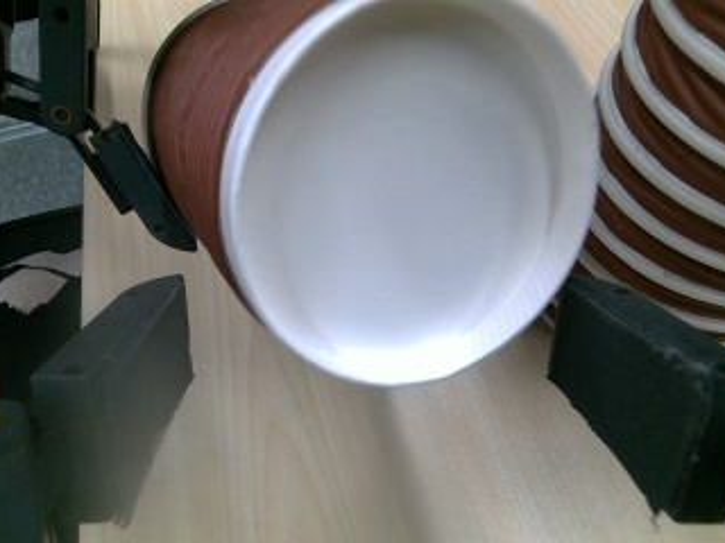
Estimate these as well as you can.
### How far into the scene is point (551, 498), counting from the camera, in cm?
16.5 centimetres

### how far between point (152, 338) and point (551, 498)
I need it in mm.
144 millimetres

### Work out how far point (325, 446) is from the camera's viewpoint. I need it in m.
0.172 metres

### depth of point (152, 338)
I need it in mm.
76 millimetres

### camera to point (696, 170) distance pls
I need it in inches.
4.6 inches

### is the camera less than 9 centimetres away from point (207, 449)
no

